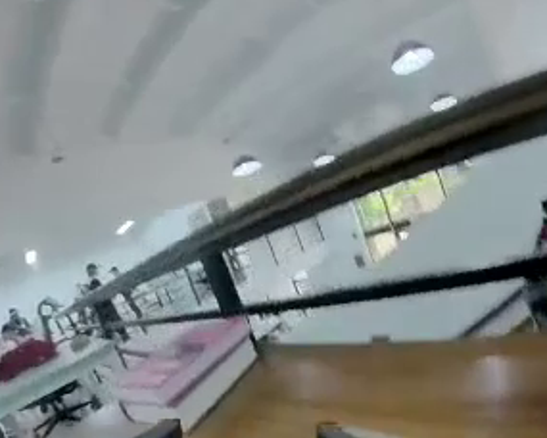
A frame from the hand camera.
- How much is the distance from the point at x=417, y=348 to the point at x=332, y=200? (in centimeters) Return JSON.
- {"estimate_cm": 26.4}
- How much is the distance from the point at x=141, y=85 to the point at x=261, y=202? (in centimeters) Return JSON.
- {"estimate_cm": 431.5}
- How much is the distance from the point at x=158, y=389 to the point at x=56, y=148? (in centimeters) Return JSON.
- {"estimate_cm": 503.1}
